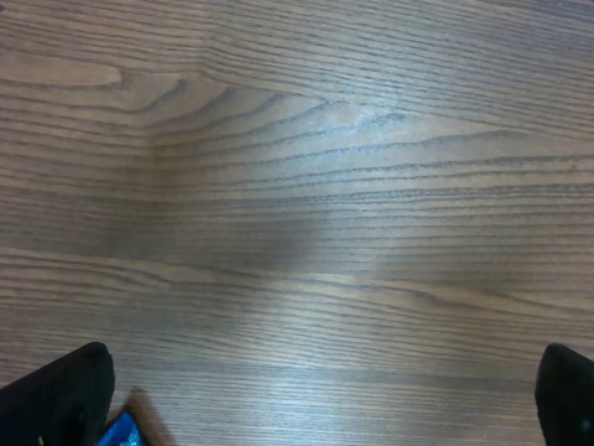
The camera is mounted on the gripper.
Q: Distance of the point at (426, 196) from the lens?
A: around 28.2 cm
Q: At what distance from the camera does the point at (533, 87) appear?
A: around 27.5 cm
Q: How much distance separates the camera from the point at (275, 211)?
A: around 27.6 cm
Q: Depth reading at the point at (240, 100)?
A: around 26.3 cm
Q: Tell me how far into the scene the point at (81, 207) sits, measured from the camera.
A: around 26.7 cm
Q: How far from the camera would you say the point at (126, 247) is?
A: around 27.3 cm
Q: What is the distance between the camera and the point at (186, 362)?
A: around 29.0 cm
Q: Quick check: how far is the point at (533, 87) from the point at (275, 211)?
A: around 20.3 cm
